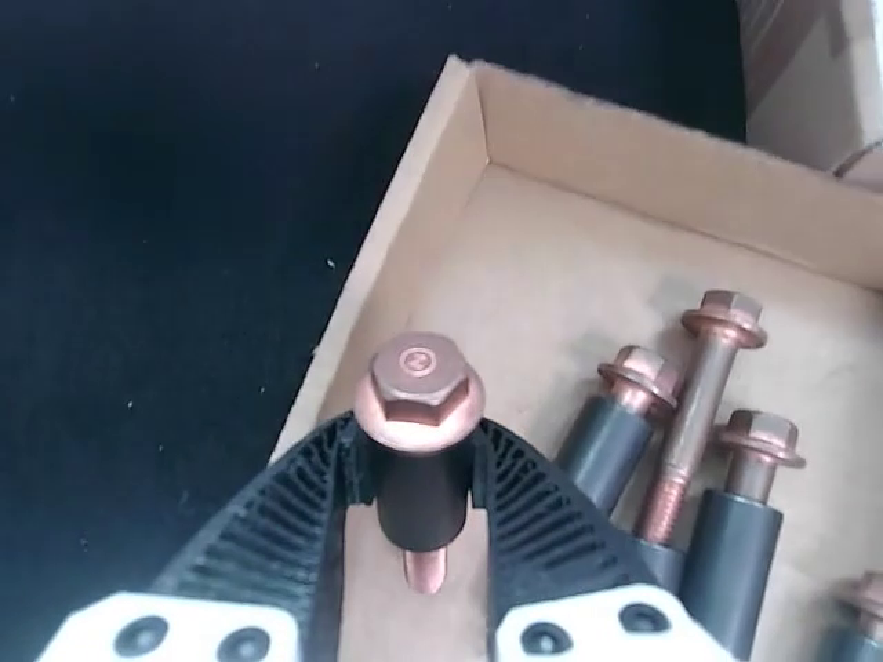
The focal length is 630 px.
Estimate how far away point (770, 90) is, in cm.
16.0
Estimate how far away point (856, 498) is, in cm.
15.2
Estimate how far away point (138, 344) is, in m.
0.177
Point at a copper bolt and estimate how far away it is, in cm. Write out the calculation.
Position in the image: (642, 379)
Edges: (616, 354), (671, 409)
Apparent span = sqrt((671 - 616)**2 + (409 - 354)**2) = 78 px
Real span ~ 1.8 cm
Depth = focal length * real span / apparent span = 630 * 1.8 / 78 = 14.5 cm
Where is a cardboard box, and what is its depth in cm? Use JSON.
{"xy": [553, 221], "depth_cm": 17.3}
